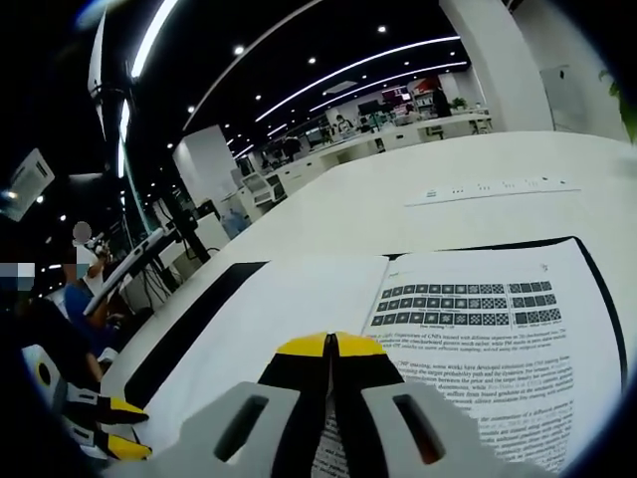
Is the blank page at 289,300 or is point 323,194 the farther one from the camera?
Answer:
Point 323,194 lies farther out.
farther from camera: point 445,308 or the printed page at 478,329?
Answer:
I think point 445,308.
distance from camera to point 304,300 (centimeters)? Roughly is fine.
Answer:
About 18 centimeters.
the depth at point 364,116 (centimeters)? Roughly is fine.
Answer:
I'd say 483 centimeters.
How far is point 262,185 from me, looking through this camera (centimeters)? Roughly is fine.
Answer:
Depth: 300 centimeters.
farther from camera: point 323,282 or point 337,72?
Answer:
Point 337,72 is farther.
